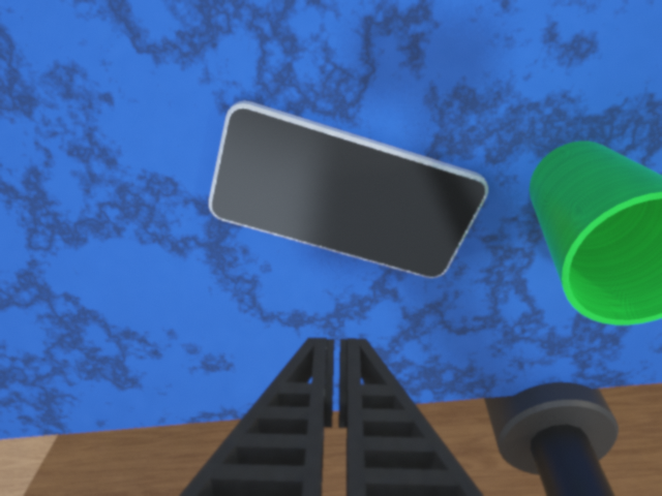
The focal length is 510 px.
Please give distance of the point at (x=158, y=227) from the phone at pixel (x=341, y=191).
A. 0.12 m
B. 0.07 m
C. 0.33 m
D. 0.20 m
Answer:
A
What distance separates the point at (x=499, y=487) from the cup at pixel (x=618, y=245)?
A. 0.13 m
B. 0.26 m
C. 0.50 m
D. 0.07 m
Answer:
C
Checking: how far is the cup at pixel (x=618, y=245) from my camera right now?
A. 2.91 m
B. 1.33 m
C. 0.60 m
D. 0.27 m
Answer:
D
